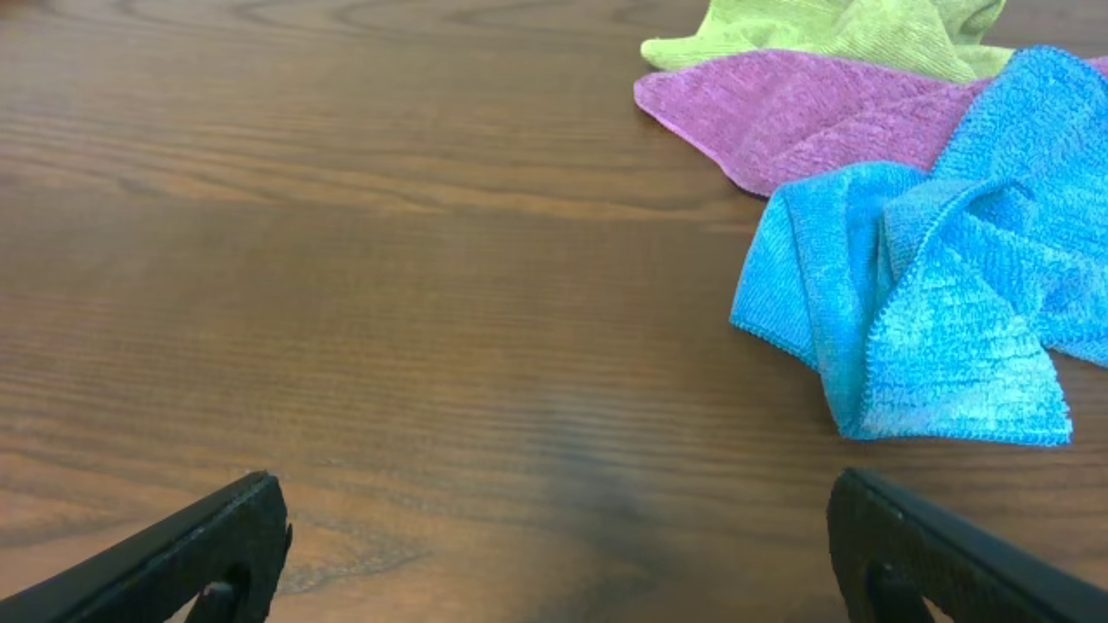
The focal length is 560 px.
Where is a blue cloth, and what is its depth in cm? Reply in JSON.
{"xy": [925, 276], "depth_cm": 20.3}
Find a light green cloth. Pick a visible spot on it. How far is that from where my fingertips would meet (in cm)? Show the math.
Where the fingertips would meet: at (547, 514), depth ≈ 9.5 cm
Light green cloth: at (913, 35), depth ≈ 34.1 cm
Forward = object depth − fingertip depth = 34.1 − 9.5 = 24.6 cm
Right of the fingertips ≈ 22.4 cm
Down from the fingertips ≈ -20.2 cm
Distance = √(forward² + right² + down²) = √(24.6² + 22.4² + (-20.2)²) = 38.9 cm
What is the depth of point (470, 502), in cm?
21.4
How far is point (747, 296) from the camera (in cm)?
25.9
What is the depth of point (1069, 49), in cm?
42.7
